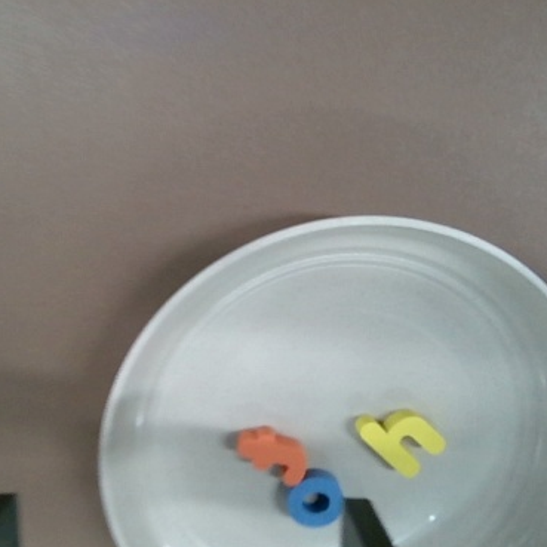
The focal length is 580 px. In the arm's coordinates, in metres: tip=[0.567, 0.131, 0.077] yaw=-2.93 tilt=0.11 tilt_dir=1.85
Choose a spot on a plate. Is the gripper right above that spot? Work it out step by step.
Plate: pixel (332, 320)
Where the gripper would land: (193, 411)
Gap right in the picture ≈ 0.057 m
Gap up in the picture ≈ 0.037 m
Picture right, in the arm's axes = (cos(yaw), sin(yaw)) = (cos(-2.93), sin(-2.93)) = (-0.978, -0.210)
Picture up, in the arm's axes = (-sin(yaw), cos(yaw)) = (0.210, -0.978)
Move = gap right × picture right + gap up × picture up = 0.057 × (-0.978, -0.210) + 0.037 × (0.210, -0.978) = (-0.048, -0.048) m
Goal = tip + move = (0.567, 0.131) + (-0.048, -0.048) = (0.519, 0.083) m
Length of the move = √((-0.048)² + (-0.048)²) = 0.068 m
Lined up (within 0.02 m)? 0.068 ≥ 0.02, so no
